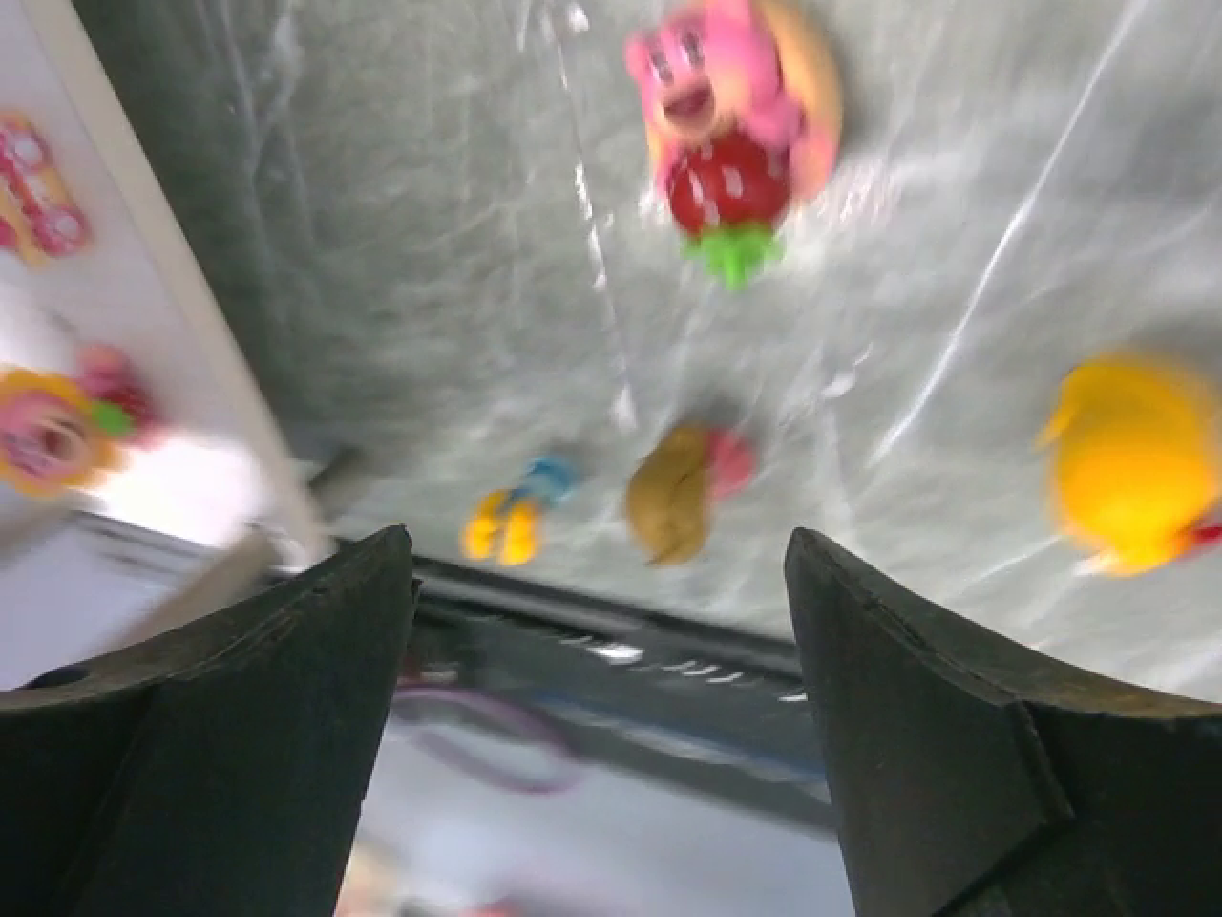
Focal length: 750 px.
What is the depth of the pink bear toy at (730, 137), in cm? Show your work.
Physical span ≈ 5.2 cm
Endpoints: (652, 157), (843, 110)
Apparent span = √((843 - 652)² + (157 - 110)²) = 197 px
Distance from the camera = focal length · physical span / apparent span = 750 · 5.2 / 197 = 19.8 cm
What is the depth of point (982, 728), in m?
0.067
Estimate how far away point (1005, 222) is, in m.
0.207
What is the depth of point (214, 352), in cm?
29.8
